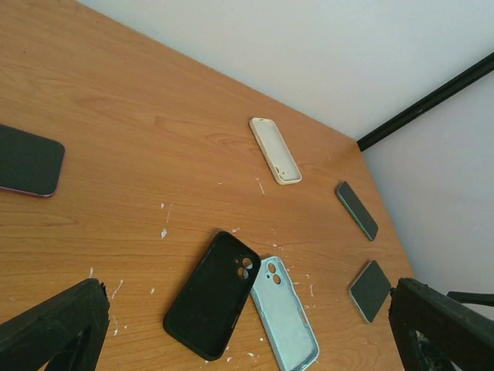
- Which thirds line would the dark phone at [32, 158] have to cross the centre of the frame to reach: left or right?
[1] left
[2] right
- 2
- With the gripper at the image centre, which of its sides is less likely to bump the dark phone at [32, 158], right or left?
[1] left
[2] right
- 2
